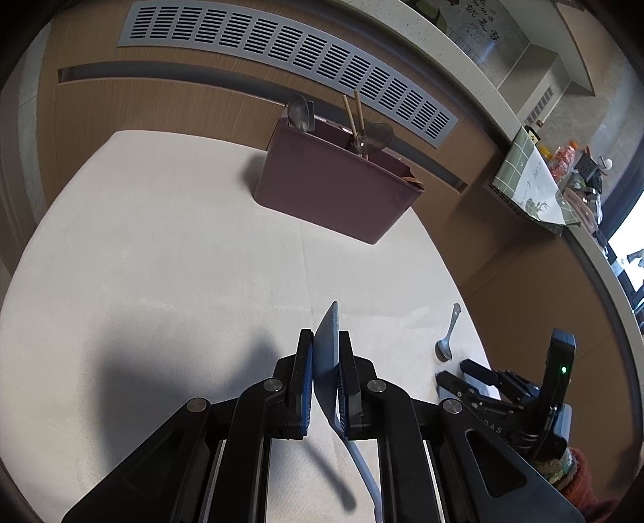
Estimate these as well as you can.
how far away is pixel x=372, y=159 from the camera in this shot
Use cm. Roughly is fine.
31
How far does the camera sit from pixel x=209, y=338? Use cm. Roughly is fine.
16
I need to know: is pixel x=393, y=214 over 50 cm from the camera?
No.
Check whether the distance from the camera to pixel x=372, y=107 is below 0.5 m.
Yes.
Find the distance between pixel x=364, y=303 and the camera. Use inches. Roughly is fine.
10
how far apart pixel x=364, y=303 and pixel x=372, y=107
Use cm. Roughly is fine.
31
